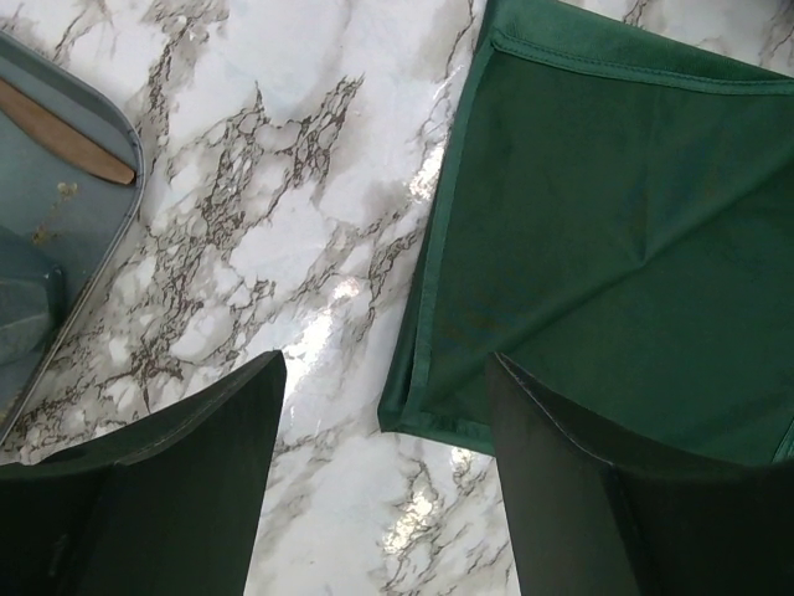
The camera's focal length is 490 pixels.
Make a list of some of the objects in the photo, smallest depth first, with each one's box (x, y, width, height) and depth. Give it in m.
1. brown wooden utensil: [0, 78, 135, 107]; 0.256 m
2. gray tray: [0, 34, 145, 409]; 0.262 m
3. green cloth: [378, 0, 416, 464]; 0.268 m

